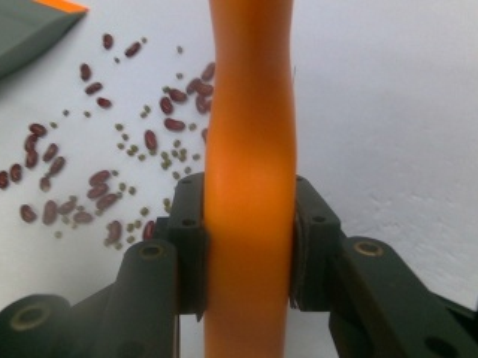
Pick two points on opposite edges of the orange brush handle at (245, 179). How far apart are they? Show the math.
Actual size ≈ 2.3 cm
Opposite edges: (205, 179), (295, 179)
Size in pixels = 295 - 205 = 90 px
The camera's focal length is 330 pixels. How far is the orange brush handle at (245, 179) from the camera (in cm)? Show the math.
Depth = focal length * actual size / size in pixels = 330 * 2.3 / 90 = 8.4 cm
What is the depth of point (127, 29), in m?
0.29
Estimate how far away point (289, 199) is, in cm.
8.0
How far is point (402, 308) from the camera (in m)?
0.05
